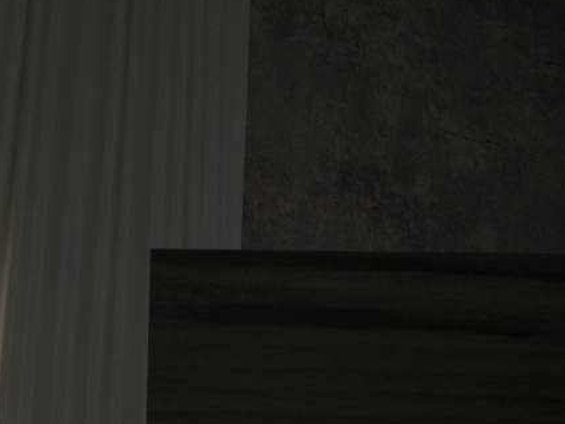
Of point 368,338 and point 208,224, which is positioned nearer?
point 368,338

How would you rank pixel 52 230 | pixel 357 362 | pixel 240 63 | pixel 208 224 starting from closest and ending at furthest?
pixel 357 362 → pixel 52 230 → pixel 208 224 → pixel 240 63

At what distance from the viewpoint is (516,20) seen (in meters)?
10.6

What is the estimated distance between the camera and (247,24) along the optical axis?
911 centimetres

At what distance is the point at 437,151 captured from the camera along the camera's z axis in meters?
9.63

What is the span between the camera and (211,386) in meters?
0.40

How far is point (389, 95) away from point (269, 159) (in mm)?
1314

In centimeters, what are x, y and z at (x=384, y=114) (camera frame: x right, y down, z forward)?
(81, -76, 954)

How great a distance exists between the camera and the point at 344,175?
9.14m

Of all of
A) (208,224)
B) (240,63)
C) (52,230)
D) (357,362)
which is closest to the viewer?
(357,362)

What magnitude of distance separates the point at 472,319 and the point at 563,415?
45 millimetres

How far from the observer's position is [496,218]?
963 cm

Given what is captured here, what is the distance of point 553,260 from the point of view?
408mm

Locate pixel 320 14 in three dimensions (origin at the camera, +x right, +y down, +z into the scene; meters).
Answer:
(0.30, -1.54, 9.65)

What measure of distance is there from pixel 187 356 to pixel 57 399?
7106 millimetres

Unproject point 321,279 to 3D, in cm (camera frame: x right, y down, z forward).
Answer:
(1, 2, 41)

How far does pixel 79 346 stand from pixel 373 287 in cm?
728

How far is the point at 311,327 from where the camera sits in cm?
41

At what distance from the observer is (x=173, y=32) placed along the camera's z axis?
875cm

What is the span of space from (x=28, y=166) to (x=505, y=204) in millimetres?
3970

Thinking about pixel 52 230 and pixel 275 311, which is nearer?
pixel 275 311
